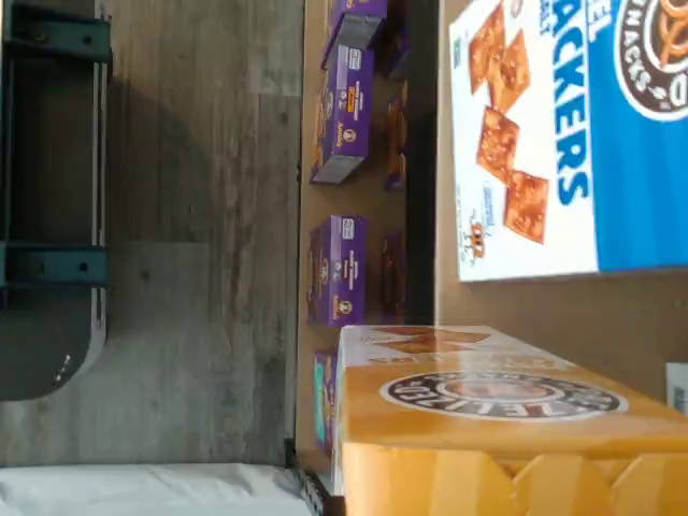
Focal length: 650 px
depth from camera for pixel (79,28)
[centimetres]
around 66.8 centimetres
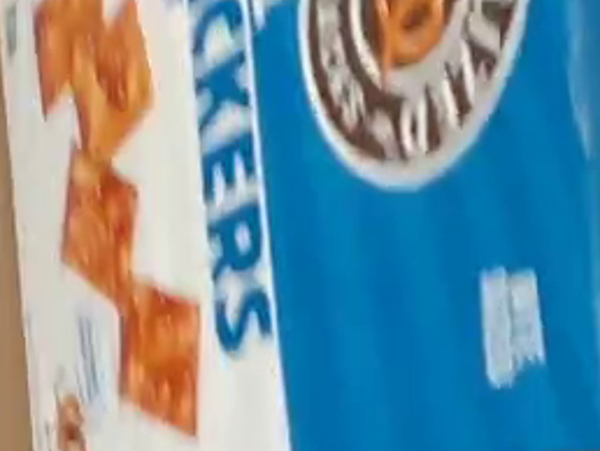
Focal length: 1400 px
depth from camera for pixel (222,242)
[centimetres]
around 24.4 centimetres
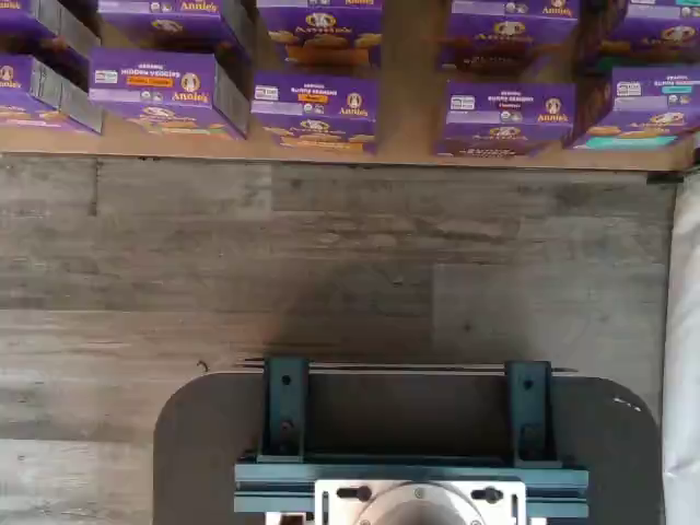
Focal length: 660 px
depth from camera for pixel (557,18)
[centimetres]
around 71.9 centimetres
